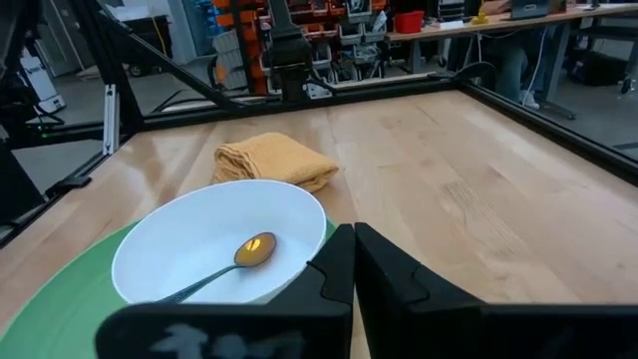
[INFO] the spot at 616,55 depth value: 305 centimeters
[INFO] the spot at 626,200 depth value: 32 centimeters
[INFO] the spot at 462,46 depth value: 288 centimeters
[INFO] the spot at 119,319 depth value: 3 centimeters
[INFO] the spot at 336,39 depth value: 218 centimeters
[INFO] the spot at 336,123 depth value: 62 centimeters
